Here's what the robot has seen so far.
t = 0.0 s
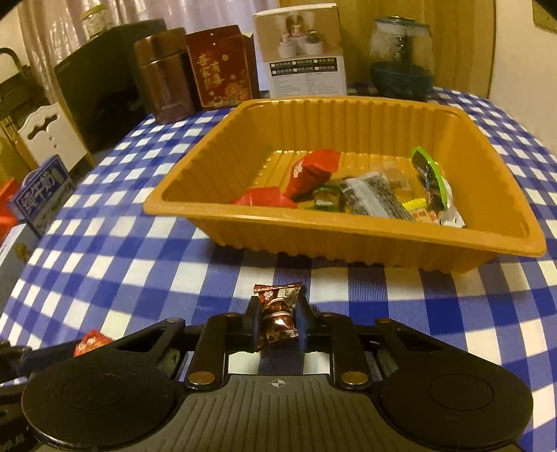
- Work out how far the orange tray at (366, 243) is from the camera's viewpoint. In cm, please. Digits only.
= 15.5
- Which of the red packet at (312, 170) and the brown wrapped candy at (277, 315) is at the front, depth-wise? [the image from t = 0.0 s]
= brown wrapped candy
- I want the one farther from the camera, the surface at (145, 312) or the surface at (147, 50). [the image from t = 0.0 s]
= surface at (147, 50)
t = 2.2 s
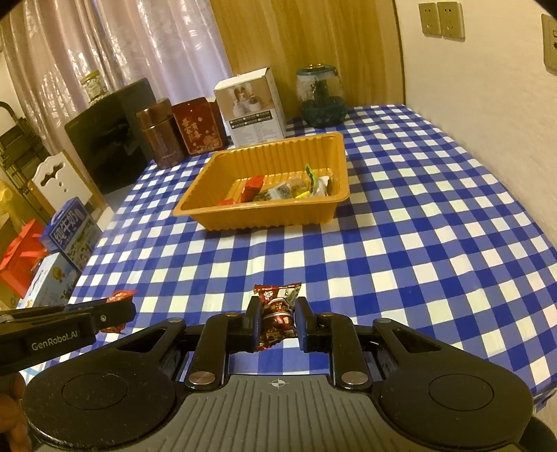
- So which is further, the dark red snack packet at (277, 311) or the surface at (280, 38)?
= surface at (280, 38)
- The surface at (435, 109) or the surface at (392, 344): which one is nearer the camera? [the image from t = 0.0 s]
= surface at (392, 344)
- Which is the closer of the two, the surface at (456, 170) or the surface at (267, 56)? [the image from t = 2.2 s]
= surface at (456, 170)
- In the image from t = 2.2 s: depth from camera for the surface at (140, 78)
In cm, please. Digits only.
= 125.7
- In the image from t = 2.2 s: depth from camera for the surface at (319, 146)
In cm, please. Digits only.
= 47.3
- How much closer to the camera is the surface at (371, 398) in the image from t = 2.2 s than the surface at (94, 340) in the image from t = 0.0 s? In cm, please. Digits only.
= 7.5
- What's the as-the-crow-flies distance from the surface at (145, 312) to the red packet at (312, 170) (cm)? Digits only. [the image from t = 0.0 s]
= 18.0
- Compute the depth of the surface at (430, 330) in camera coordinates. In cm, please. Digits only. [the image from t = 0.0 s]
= 14.2
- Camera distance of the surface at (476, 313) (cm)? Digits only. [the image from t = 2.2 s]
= 22.4
